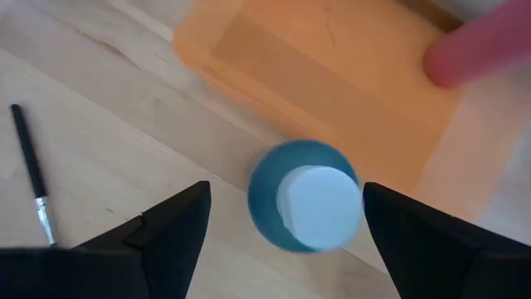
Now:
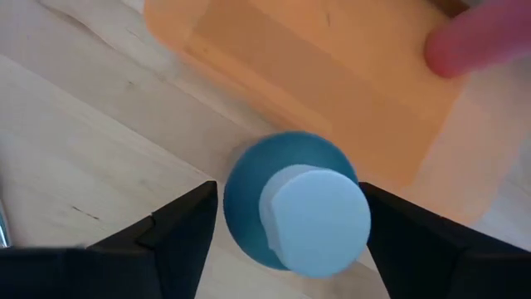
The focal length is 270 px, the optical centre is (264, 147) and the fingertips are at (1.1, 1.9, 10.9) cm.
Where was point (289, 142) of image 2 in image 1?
[298, 148]
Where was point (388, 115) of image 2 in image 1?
[391, 124]
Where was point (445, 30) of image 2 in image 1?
[442, 44]
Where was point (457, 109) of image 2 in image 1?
[458, 117]
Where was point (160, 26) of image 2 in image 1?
[184, 51]
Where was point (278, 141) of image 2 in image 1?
[288, 148]
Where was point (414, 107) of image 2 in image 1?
[415, 116]
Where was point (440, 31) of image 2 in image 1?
[439, 45]
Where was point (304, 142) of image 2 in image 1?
[311, 147]
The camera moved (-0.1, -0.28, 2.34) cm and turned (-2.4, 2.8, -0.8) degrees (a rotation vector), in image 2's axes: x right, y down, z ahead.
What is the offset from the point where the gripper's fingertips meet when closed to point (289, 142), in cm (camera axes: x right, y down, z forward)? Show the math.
Same point in image 1: (298, 148)
Lens distortion: small
Corrected for the turn = (298, 148) rotated by (2.4, -2.8, 0.8) degrees = (285, 137)
Shift in y = 137 - 142 = -5 px, too small to triangulate
Estimated depth ≈ 10.9 cm
Right of the camera = (x - centre x) * depth / focal length = (289 - 264) * 10.9 / 270 = 1.0 cm
Down from the camera = (y - centre y) * depth / focal length = (142 - 147) * 10.9 / 270 = -0.2 cm
Offset = (right, down, depth) - fingertips = (1.0, -0.2, 10.9) - (1.1, 1.9, 10.9) = (-0.1, -2.1, 0.0) cm
Between the fingers? no
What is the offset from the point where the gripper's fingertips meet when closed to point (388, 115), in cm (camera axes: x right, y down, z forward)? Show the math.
Same point in image 1: (391, 124)
Lens distortion: small
Corrected for the turn = (391, 124) rotated by (2.4, -2.8, 0.8) degrees = (376, 115)
Shift in x = 376 - 388 = -12 px
Pixels from centre = 376 - 264 = 112 px
Depth = (focal length * move right - pixels from centre * move ahead) / shift = (270 * (-0.1) - 112 * 2.34) / (-12) = (-27 - 262.08) / (-12) = -289.08 / (-12) = 24.1 cm
Right of the camera = (x - centre x) * depth / focal length = (388 - 264) * 24.1 / 270 = 11.1 cm
Down from the camera = (y - centre y) * depth / focal length = (115 - 147) * 24.1 / 270 = -2.9 cm
Offset = (right, down, depth) - fingertips = (11.1, -2.9, 24.1) - (1.1, 1.9, 10.9) = (10.0, -4.8, 13.2) cm
Between the fingers? no
